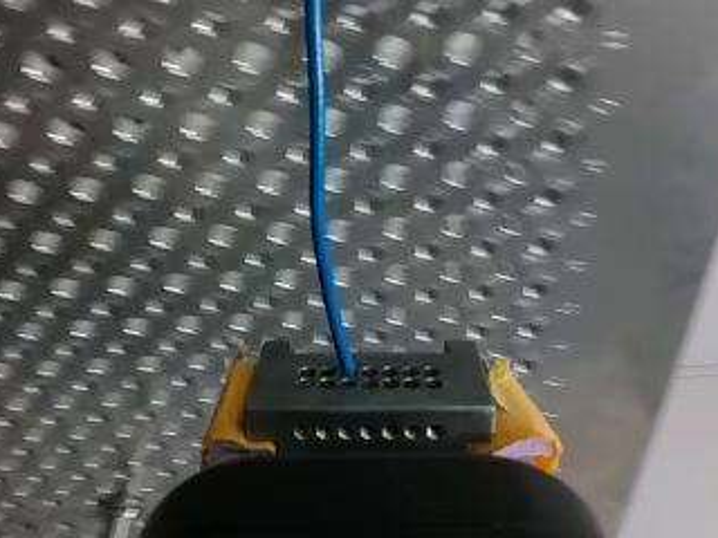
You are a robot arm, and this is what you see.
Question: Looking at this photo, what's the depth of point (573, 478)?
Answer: 32.2 centimeters.

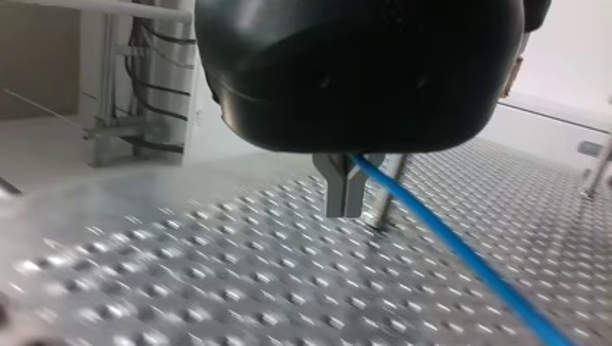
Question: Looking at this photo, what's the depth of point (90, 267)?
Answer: 17.8 centimeters.

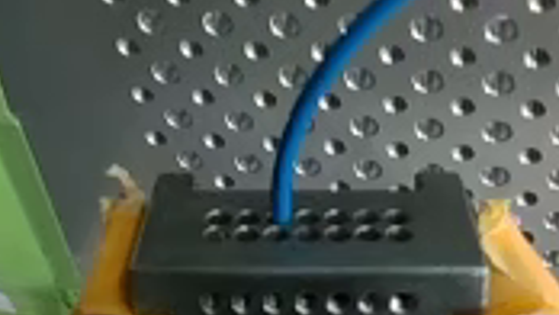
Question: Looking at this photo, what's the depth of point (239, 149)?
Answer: 31.9 centimeters.

